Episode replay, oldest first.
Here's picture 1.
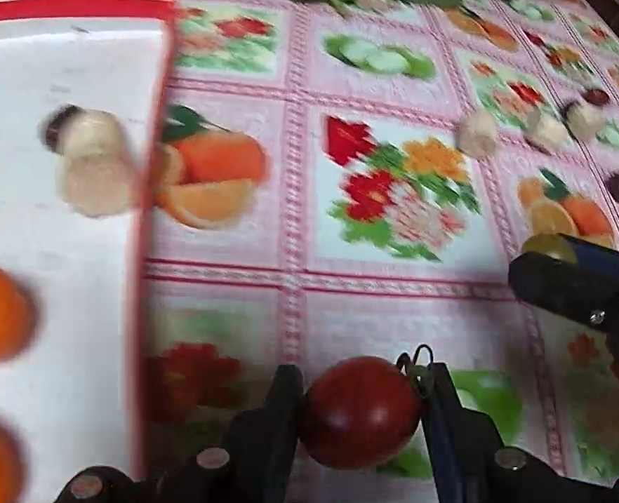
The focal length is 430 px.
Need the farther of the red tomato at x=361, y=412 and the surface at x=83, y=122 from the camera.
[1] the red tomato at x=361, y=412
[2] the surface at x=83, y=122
2

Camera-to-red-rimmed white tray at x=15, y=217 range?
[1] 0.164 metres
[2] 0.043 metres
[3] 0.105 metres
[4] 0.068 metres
1

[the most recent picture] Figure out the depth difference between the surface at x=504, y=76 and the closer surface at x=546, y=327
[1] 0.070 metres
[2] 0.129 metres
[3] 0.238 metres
2

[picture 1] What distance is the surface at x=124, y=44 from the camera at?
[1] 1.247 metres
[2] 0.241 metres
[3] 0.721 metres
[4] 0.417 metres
2

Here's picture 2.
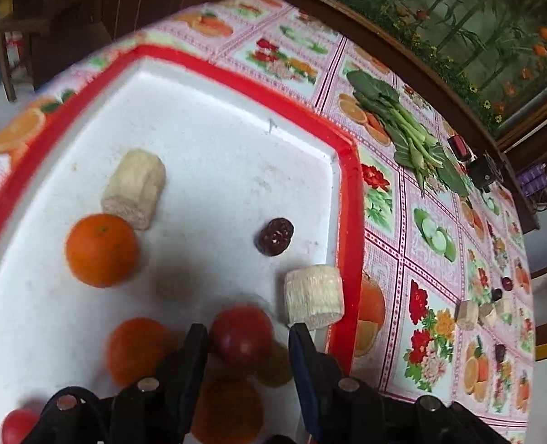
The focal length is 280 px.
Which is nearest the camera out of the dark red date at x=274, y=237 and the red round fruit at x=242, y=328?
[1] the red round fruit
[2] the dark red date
1

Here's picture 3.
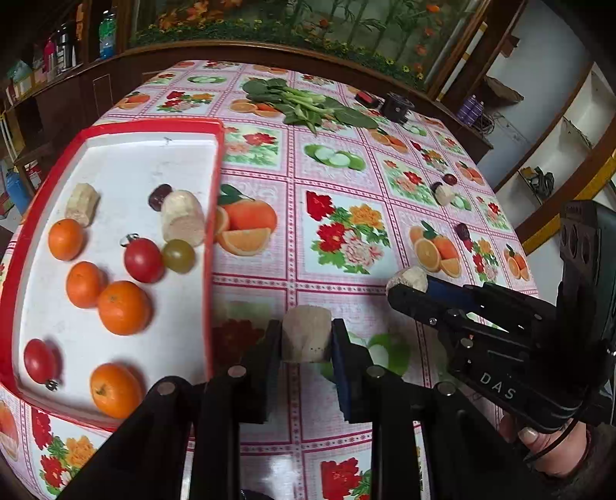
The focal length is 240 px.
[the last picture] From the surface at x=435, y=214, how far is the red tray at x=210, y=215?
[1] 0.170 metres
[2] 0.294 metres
2

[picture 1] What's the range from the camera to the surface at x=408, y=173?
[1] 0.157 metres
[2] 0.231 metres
2

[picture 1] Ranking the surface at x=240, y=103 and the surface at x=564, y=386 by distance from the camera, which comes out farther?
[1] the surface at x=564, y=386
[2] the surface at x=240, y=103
2

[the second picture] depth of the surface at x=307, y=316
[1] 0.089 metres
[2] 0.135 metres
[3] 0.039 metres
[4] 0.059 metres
2

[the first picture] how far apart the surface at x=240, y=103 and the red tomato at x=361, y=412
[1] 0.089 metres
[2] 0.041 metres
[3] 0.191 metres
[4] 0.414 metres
3

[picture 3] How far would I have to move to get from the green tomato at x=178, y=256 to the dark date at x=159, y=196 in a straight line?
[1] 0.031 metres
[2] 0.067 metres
2

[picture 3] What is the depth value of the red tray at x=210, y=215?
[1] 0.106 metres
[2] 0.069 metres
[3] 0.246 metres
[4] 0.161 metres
4

